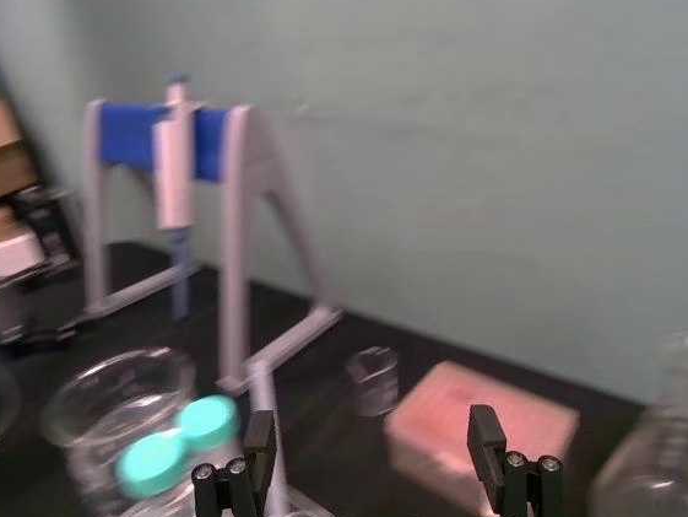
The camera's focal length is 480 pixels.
> how far away is the spot at pixel (x=595, y=199) from the camera in this shot
Give it in mm. Leave out the unit.
631
> Find the distance between the spot at pixel (x=76, y=214) and the spot at pixel (x=357, y=263). Give it in mm. Leave out the unit.
1148
> What's the distance between the spot at pixel (x=122, y=501) and the spot at pixel (x=448, y=54)? Give it in mm. Leave out the unit.
637
> From the camera's point of view, which is nearer: the spot at pixel (x=76, y=214) or the spot at pixel (x=448, y=54)?
spot at pixel (x=448, y=54)
> In the actual world, the spot at pixel (x=595, y=199) is how far from the spot at pixel (x=202, y=215)? Give it in mm. Leave out the unit.
884
